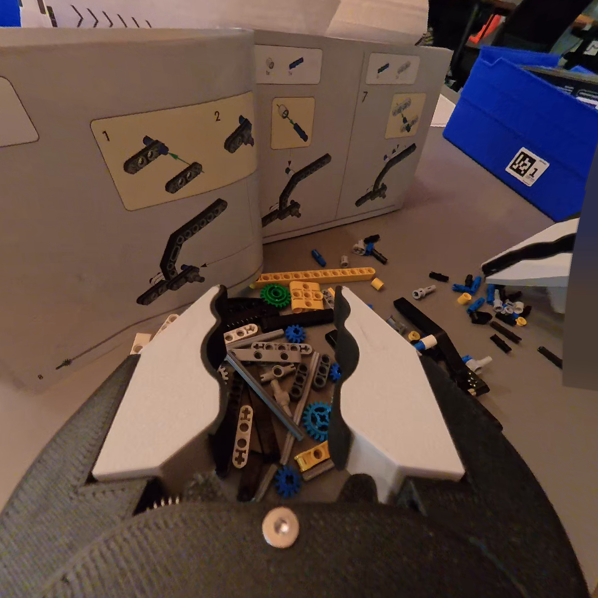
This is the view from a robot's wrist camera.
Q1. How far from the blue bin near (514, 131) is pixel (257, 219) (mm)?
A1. It comes to 396 millimetres.

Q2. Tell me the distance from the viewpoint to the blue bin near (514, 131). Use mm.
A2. Depth: 411 millimetres.

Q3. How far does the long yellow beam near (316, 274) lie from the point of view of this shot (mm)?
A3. The depth is 239 millimetres.

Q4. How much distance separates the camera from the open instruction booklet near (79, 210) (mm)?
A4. 131 millimetres from the camera.

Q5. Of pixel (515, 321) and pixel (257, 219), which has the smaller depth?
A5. I'd say pixel (257, 219).

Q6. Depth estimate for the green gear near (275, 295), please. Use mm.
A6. About 216 millimetres from the camera.

